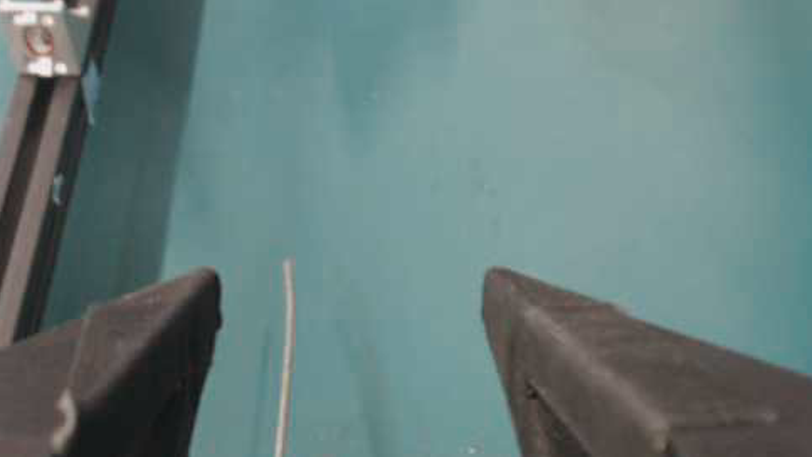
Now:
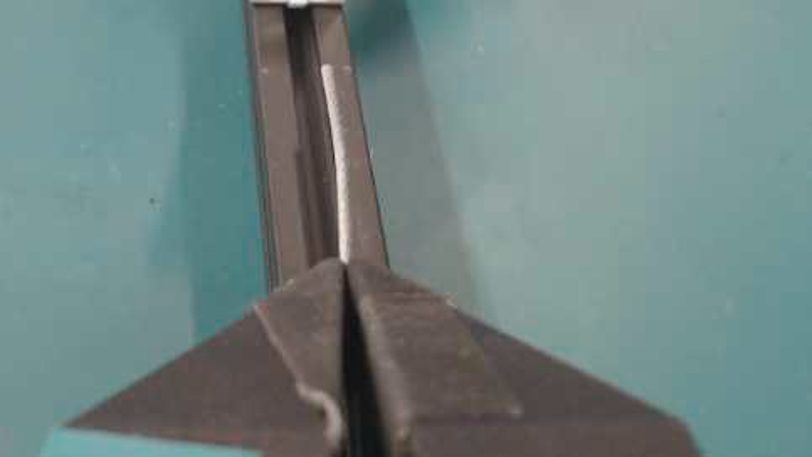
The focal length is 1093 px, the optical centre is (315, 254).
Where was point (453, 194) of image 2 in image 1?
[174, 204]
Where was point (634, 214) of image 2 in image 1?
[300, 224]
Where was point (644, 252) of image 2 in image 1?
[295, 253]
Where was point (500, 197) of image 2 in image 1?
[206, 207]
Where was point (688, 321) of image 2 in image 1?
[305, 303]
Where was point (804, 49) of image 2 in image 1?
[497, 99]
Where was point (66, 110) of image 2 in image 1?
out of view
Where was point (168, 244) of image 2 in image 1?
out of view
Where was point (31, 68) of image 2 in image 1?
out of view
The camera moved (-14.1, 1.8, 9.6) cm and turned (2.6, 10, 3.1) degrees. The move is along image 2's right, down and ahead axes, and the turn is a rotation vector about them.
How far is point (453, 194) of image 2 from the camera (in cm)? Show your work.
Match in image 1: (174, 204)
Lens distortion: small
Without the rotation = (174, 204) rotated by (-2.6, -10, -3.1) degrees = (-27, 266)
Disparity in x = -27 - 453 = -480 px
Pixels from centre = -27 - 315 = -342 px
Depth = (focal length * move right - pixels from centre * move ahead) / disparity = (1093 * (-14.1) - (-342) * 9.6) / (-480) = (-15411.3 - (-3283.2)) / (-480) = -12128.1 / (-480) = 25.3 cm
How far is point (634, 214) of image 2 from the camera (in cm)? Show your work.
Match in image 1: (300, 224)
Lens distortion: small
Without the rotation = (300, 224) rotated by (-2.6, -10, -3.1) degrees = (107, 280)
Disparity in x = 107 - 634 = -527 px
Pixels from centre = 107 - 315 = -208 px
Depth = (focal length * move right - pixels from centre * move ahead) / disparity = (1093 * (-14.1) - (-208) * 9.6) / (-527) = (-15411.3 - (-1996.8)) / (-527) = -13414.5 / (-527) = 25.5 cm
